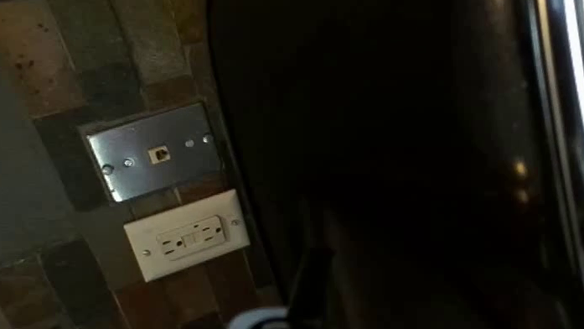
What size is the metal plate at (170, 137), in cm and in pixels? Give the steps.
Actual size ≈ 11.2 cm
Edge pixels: (100, 169), (211, 134)
Apparent size = √((211 - 100)² + (169 - 134)²) = 116 px
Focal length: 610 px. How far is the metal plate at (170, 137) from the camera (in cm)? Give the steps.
Depth = focal length × actual size / apparent size = 610 × 11.2 / 116 = 58.9 cm
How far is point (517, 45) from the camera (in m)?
0.129
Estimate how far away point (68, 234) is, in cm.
61.6
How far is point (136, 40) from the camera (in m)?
0.572
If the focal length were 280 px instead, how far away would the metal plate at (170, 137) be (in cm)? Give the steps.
Depth = focal length × actual size / apparent size = 280 × 11.2 / 116 = 27.0 cm
